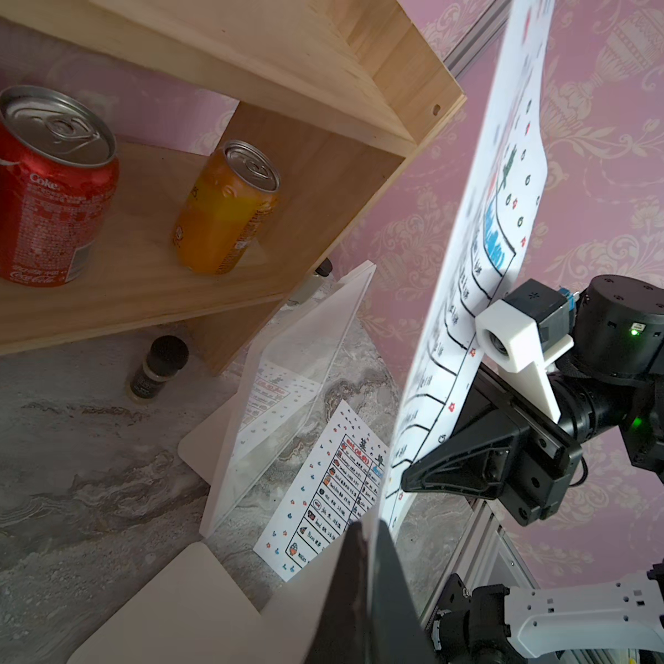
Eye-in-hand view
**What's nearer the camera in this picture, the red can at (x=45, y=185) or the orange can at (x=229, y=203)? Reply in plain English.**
In the depth comparison of the red can at (x=45, y=185) and the orange can at (x=229, y=203), the closer one is the red can.

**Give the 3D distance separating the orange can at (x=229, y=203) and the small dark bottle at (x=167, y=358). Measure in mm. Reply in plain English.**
The straight-line distance between the orange can at (x=229, y=203) and the small dark bottle at (x=167, y=358) is 209 millimeters.

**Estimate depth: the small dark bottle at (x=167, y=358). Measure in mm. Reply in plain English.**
The camera sees the small dark bottle at (x=167, y=358) at a depth of 428 millimeters.

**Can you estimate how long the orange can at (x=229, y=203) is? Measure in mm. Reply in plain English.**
A ruler laid along the orange can at (x=229, y=203) would read about 121 millimeters.

